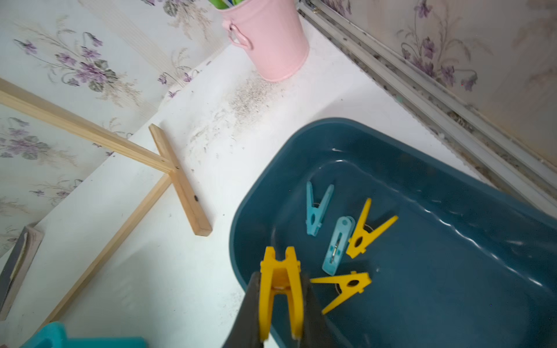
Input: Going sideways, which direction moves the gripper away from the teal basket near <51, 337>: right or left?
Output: right
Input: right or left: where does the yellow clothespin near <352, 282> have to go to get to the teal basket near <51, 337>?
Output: left
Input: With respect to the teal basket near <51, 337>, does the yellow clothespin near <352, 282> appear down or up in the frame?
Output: up
